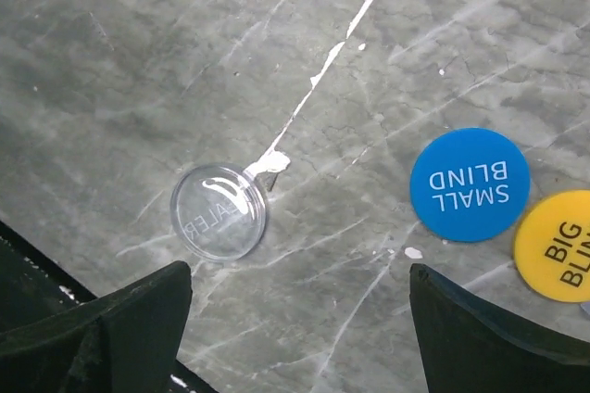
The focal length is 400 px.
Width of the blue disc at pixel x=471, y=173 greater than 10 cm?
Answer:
No
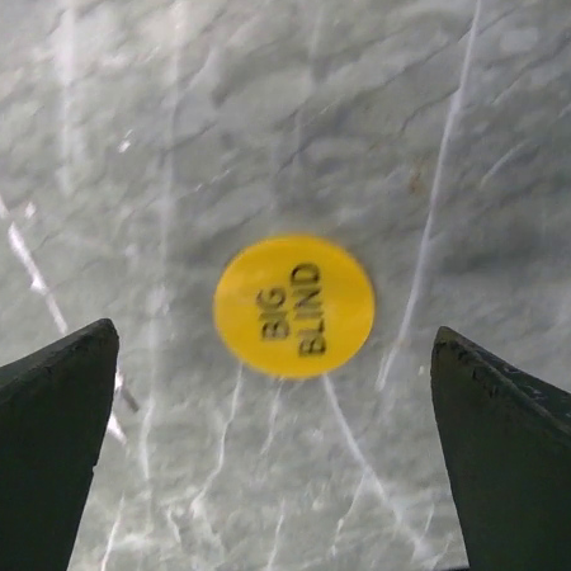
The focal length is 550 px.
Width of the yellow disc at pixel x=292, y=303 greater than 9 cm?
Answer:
No
